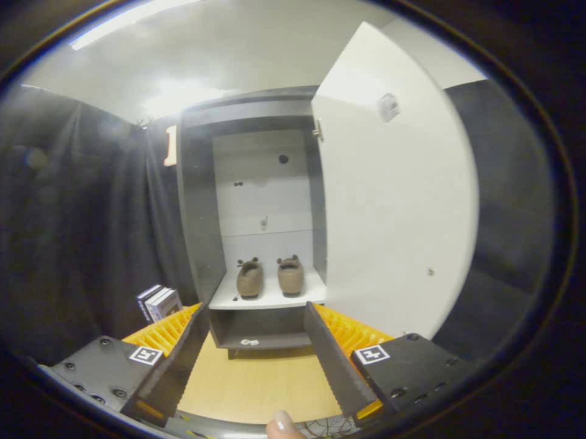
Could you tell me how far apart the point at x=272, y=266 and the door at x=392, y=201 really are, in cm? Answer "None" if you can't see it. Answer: 61.6 cm
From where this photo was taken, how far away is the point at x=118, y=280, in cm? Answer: 60.9 cm
